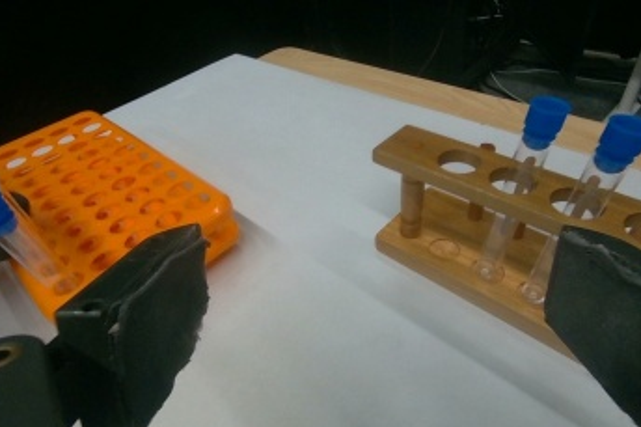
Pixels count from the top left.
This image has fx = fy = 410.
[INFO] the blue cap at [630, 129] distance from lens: 15.2 cm
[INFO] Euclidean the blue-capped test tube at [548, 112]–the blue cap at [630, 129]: 3.0 cm
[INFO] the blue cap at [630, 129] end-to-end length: 2.3 cm
